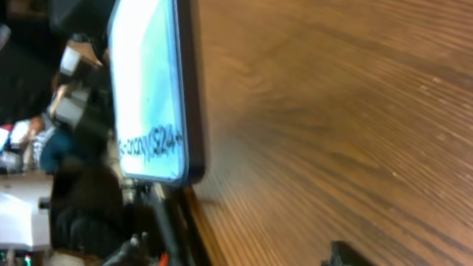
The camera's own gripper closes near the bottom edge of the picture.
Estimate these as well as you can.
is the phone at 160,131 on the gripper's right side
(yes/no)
no

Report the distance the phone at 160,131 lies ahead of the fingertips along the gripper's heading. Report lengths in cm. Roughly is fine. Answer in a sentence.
In the gripper's forward direction, the gap from the tips to the phone at 160,131 measures 2 centimeters.

